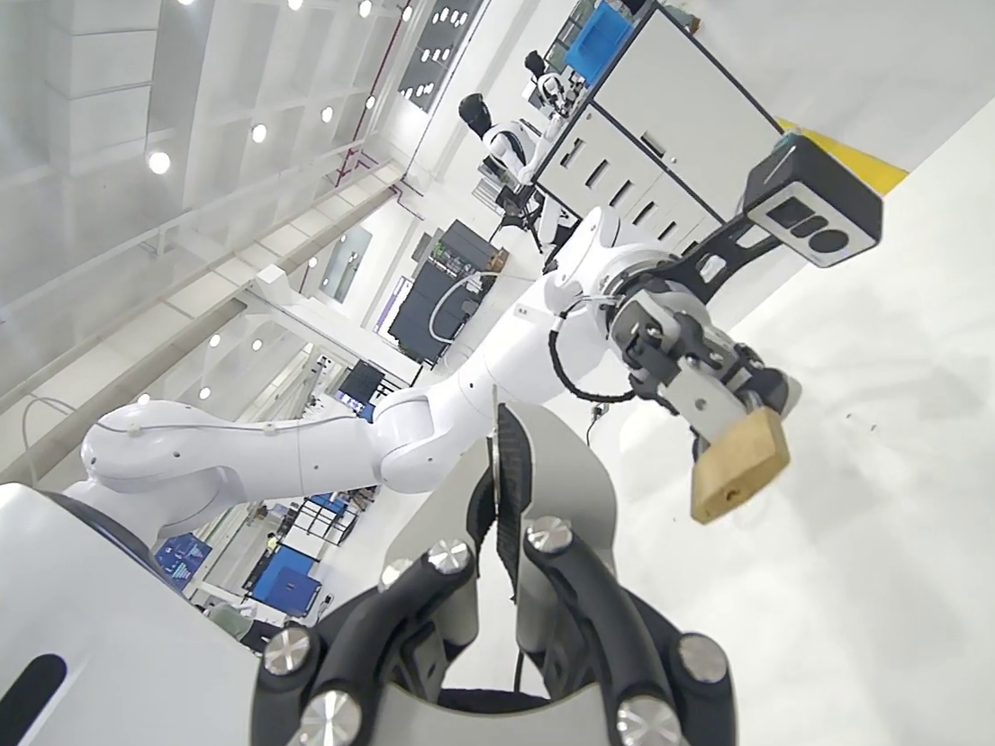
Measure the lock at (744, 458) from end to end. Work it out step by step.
True size ≈ 4.7 cm
Edges: (691, 503), (782, 428)
Size in the image = √((782 − 691)² + (503 − 428)²) = 118 px
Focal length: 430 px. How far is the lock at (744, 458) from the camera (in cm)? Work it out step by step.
Distance = focal length × true size / size in the image = 430 × 4.7 / 118 = 17.1 cm
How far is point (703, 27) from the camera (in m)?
3.527
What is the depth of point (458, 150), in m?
5.540
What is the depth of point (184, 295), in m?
4.202
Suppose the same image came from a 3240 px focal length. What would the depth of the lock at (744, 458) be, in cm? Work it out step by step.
Distance = focal length × true size / size in the image = 3240 × 4.7 / 118 = 129.1 cm
